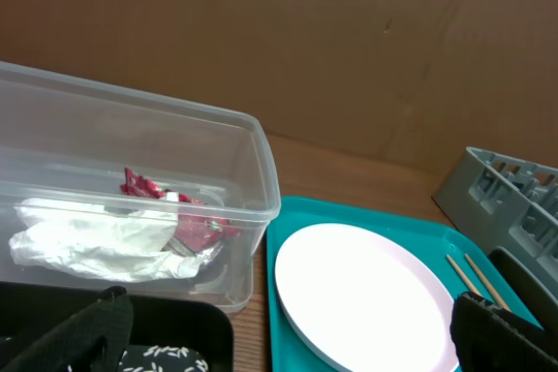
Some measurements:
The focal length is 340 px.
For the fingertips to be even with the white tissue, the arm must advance 5.2 inches.
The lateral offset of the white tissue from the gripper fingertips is 5.9 inches left.
